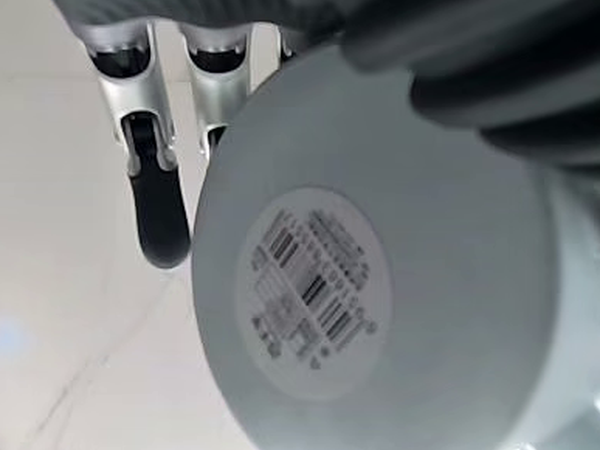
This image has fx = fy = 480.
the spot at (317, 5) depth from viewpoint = 2.7 inches
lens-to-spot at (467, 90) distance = 2.3 inches
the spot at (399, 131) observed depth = 3.1 inches
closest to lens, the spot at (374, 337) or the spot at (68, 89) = The spot at (374, 337)
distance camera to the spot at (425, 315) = 3.1 inches
